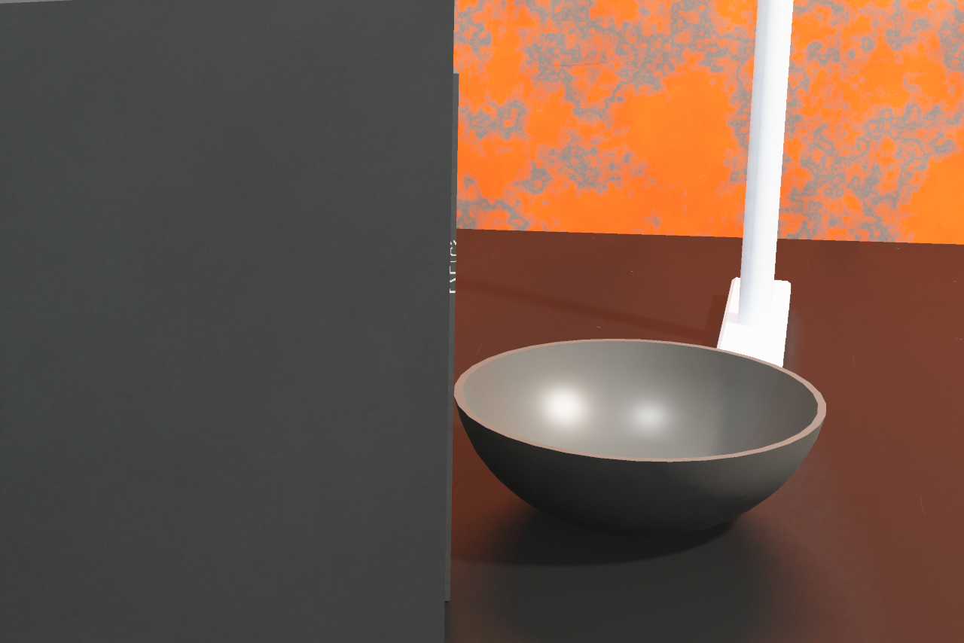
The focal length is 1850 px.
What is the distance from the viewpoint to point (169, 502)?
37.7 centimetres

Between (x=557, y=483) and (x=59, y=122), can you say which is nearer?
(x=59, y=122)

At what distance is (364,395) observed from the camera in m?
0.394

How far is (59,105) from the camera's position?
1.129 ft

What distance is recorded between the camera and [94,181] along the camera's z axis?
1.153 feet

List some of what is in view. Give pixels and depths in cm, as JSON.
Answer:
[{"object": "bowl", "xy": [638, 422], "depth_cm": 72.9}]

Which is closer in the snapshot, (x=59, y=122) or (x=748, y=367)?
(x=59, y=122)

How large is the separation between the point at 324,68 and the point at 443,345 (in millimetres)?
68

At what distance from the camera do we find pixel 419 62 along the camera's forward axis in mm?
379

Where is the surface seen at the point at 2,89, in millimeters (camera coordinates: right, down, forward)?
(-88, -42, 338)

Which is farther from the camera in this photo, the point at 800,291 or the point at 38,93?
the point at 800,291

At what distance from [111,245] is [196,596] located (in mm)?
79

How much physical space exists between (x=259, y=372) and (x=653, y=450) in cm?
36.2

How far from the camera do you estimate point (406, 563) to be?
0.411 m

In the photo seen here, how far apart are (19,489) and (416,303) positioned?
3.59 inches

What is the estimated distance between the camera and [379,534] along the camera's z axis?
40.5 cm

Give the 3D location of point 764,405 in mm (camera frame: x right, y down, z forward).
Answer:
(108, 32, 707)

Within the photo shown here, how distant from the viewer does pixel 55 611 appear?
14.61 inches
